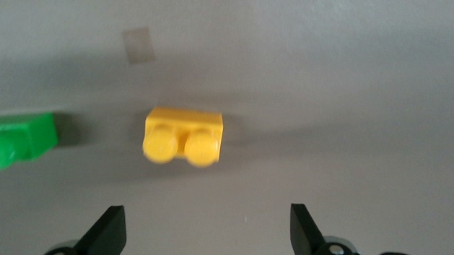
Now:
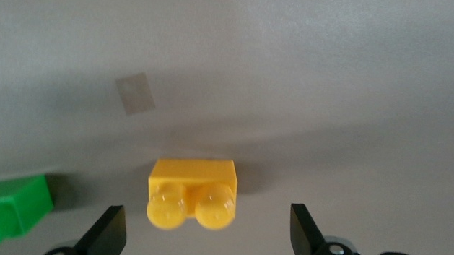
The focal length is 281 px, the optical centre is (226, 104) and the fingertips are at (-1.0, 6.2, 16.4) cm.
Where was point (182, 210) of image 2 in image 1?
[173, 146]
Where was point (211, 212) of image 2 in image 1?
[198, 150]
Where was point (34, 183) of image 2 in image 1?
[43, 118]
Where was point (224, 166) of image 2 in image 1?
[213, 116]
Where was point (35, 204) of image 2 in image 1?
[44, 136]
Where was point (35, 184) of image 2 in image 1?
[44, 119]
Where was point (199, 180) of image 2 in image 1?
[190, 124]
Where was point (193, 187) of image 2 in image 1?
[184, 129]
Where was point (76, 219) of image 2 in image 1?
[77, 156]
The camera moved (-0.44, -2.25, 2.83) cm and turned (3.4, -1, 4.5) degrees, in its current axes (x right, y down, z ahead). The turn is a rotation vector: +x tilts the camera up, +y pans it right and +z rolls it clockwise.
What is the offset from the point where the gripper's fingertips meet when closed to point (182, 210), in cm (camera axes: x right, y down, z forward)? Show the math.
Match in image 1: (173, 146)
Lens distortion: small
Without the rotation = (173, 146) rotated by (-3.4, 1, -4.5) degrees = (182, 167)
Disparity in y = 167 − 210 = -43 px
Pixels from centre = 167 − 104 = 63 px
Depth = (focal length × move down − pixels from centre × move ahead) ÷ disparity = (281 × (-2.25) − 63 × 2.83) ÷ (-43) = (-632.25 − 178.29) ÷ (-43) = -810.54 ÷ (-43) = 18.8 cm
Right of the camera = (x − centre x) × depth ÷ focal length = (182 − 226) × 18.8 ÷ 281 = -2.9 cm
Down from the camera = (y − centre y) × depth ÷ focal length = (210 − 104) × 18.8 ÷ 281 = 7.1 cm
Offset = (right, down, depth) − fingertips = (-2.9, 7.1, 18.8) − (-1.0, 6.2, 16.4) = (-1.9, 0.9, 2.4) cm
Between the fingers? no
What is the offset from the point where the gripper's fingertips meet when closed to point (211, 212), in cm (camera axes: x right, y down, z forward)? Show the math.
Match in image 1: (198, 150)
Lens distortion: small
Without the rotation = (198, 150) rotated by (-3.4, 1, -4.5) degrees = (207, 169)
Disparity in y = 169 − 212 = -43 px
Pixels from centre = 169 − 104 = 65 px
Depth = (focal length × move down − pixels from centre × move ahead) ÷ disparity = (281 × (-2.25) − 65 × 2.83) ÷ (-43) = (-632.25 − 183.95) ÷ (-43) = -816.2 ÷ (-43) = 19.0 cm
Right of the camera = (x − centre x) × depth ÷ focal length = (211 − 226) × 19.0 ÷ 281 = -1.0 cm
Down from the camera = (y − centre y) × depth ÷ focal length = (212 − 104) × 19.0 ÷ 281 = 7.3 cm
Offset = (right, down, depth) − fingertips = (-1.0, 7.3, 19.0) − (-1.0, 6.2, 16.4) = (0.0, 1.1, 2.6) cm
Between the fingers? no
